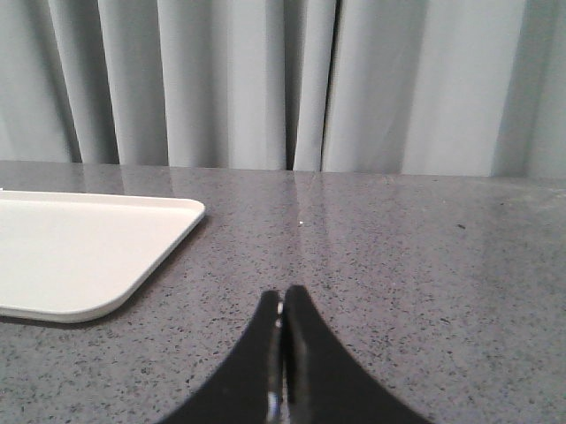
the plate located at [80, 256] → point [240, 52] length	370 mm
point [333, 138] → point [84, 267] length	387 mm
point [493, 151] → point [516, 166] length	62 mm
